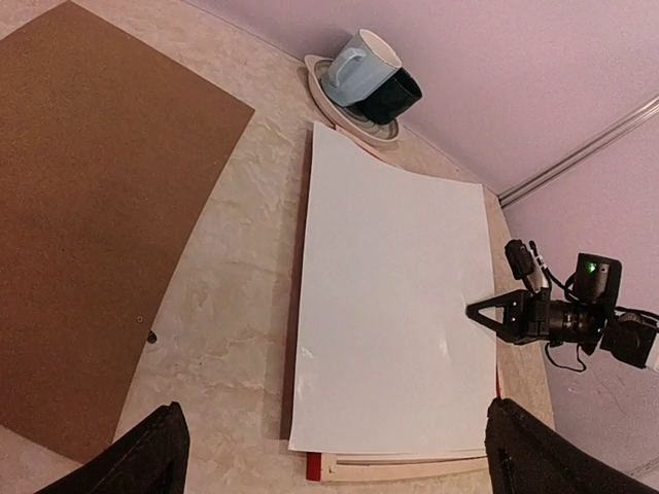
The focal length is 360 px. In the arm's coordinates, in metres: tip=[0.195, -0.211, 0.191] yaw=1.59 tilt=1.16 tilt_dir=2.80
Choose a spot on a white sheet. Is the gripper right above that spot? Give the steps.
White sheet: at (394, 365)
Spot straight below the gripper: (170, 433)
Gap right in the picture ≈ 0.230 m
Gap up in the picture ≈ 0.089 m
Picture right, in the arm's axes = (cos(yaw), sin(yaw)) = (cos(1.59), sin(1.59)) = (-0.019, 1.000)
Picture up, in the arm's axes = (-sin(yaw), cos(yaw)) = (-1.000, -0.019)
Move = gap right × picture right + gap up × picture up = 0.230 × (-0.019, 1.000) + 0.089 × (-1.000, -0.019) = (-0.093, 0.228) m
New position = tip + move = (0.195, -0.211) + (-0.093, 0.228) = (0.102, 0.017) m
Length of the move = √((-0.093)² + 0.228²) = 0.246 m
Lined up (within 0.02 m)? 0.246 ≥ 0.02, so no
